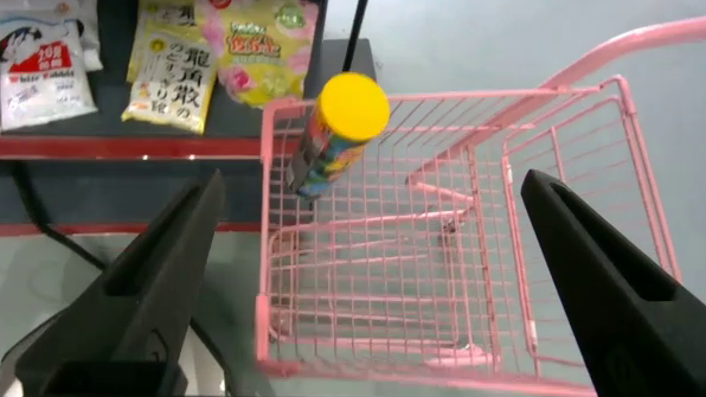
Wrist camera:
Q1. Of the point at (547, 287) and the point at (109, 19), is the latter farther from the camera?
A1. Nope

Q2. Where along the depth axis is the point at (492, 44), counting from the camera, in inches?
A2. 58.5

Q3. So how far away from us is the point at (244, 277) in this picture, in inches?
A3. 41.5

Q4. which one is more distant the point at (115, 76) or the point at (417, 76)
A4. point at (417, 76)

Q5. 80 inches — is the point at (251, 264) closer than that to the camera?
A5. Yep

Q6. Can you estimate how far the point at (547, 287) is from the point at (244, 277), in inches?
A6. 36.3

